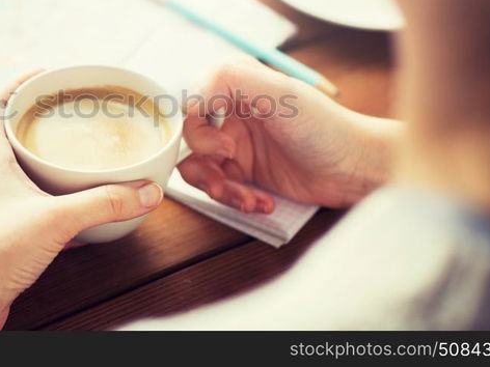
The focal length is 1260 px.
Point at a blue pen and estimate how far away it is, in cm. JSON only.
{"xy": [241, 43], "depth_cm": 81.0}
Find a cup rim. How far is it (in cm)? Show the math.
Location: (84, 172)
Edges: (5, 118), (182, 129)
Apparent size = √((182 − 5)² + (129 − 118)²) = 177 px
Physical size ≈ 9.1 cm
Depth = focal length × physical size ÷ apparent size = 1260 × 9.1 ÷ 177 = 64.8 cm
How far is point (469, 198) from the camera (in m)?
0.470
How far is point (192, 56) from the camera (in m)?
0.806
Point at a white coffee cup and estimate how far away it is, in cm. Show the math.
Location: (96, 177)
Edges: (23, 84), (162, 188)
Apparent size = √((162 − 23)² + (188 − 84)²) = 174 px
Physical size ≈ 9.2 cm
Depth = focal length × physical size ÷ apparent size = 1260 × 9.2 ÷ 174 = 66.6 cm
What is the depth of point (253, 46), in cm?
80.6
